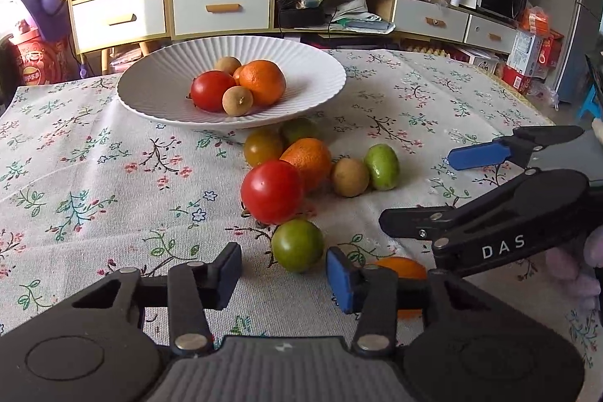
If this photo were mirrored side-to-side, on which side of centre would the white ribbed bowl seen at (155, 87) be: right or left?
Right.
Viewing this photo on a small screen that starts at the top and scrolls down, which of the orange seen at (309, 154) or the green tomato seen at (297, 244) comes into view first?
The orange.
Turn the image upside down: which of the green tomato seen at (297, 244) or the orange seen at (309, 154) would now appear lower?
The orange.
